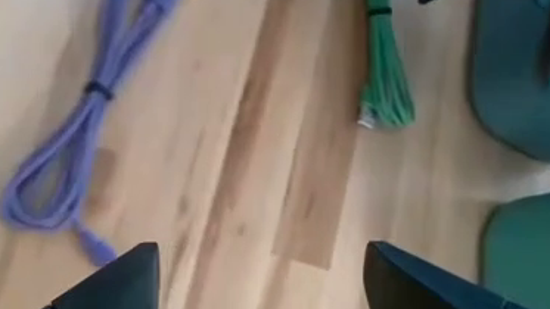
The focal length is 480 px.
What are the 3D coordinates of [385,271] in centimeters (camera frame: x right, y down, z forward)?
(2.2, 2.3, 9.6)

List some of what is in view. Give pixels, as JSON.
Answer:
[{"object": "purple cable", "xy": [86, 105]}]

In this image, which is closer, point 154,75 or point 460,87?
point 154,75

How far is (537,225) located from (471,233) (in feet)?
0.153

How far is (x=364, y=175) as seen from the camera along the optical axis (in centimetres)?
32.5

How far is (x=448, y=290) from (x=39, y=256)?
190mm

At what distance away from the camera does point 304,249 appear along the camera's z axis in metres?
0.290

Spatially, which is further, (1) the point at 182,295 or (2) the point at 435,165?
(2) the point at 435,165

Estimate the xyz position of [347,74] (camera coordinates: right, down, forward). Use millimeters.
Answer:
(47, -53, 328)

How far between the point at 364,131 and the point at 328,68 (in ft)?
0.162

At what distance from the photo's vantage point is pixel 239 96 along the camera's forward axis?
11.06 inches

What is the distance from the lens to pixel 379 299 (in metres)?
0.099

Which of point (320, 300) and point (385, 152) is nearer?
point (320, 300)

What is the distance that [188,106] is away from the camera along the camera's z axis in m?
0.262

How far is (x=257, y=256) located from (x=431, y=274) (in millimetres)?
190

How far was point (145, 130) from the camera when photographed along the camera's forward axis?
247mm

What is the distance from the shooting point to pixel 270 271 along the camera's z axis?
0.275 meters

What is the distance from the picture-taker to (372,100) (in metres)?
0.328
